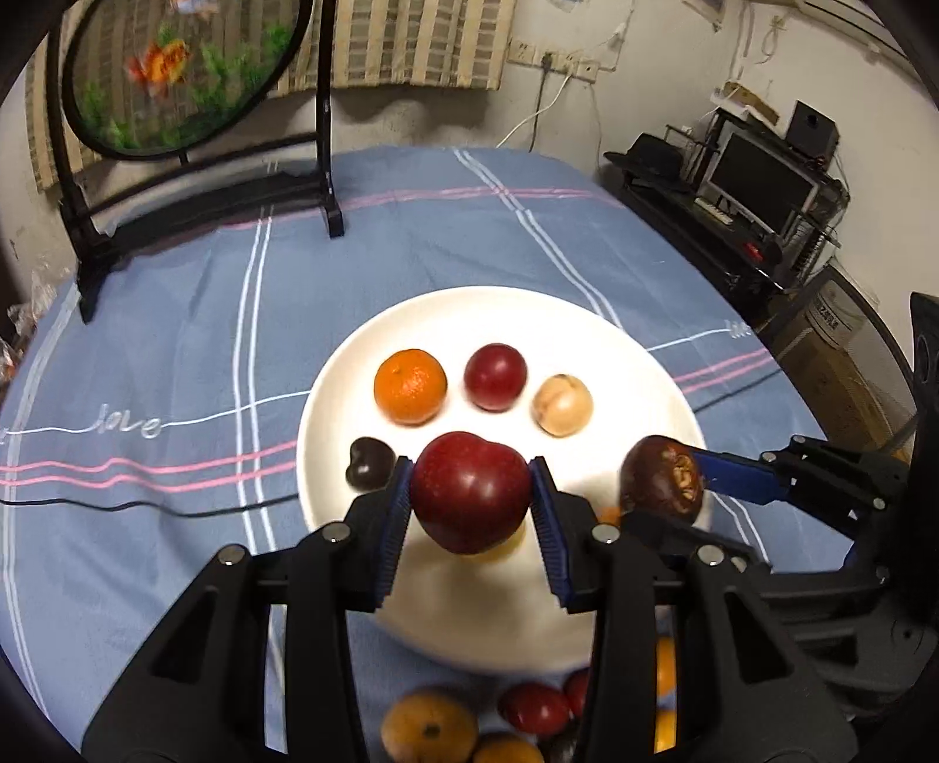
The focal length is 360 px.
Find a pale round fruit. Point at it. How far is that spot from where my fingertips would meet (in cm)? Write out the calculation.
Where the fingertips would meet: at (468, 467), depth ≈ 13.1 cm
Pale round fruit: at (562, 405), depth ≈ 21.8 cm
Forward = object depth − fingertip depth = 21.8 − 13.1 = 8.7 cm
Right of the fingertips ≈ 5.8 cm
Down from the fingertips ≈ -1.4 cm
Distance = √(forward² + right² + down²) = √(8.7² + 5.8² + (-1.4)²) = 10.5 cm
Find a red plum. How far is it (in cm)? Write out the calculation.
Location: (495, 376)
Opposite edges: (480, 409), (508, 346)
Size in the image = √((508 − 480)² + (409 − 346)²) = 69 px
Real size ≈ 4.3 cm
Distance from the camera = focal length × real size / size in the image = 360 × 4.3 / 69 = 22.4 cm
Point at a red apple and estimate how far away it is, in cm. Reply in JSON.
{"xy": [470, 492], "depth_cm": 9.8}
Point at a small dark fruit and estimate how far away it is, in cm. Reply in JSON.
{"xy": [368, 464], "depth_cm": 17.8}
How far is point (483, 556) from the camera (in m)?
0.177
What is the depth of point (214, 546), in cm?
15.5
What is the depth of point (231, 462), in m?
0.189
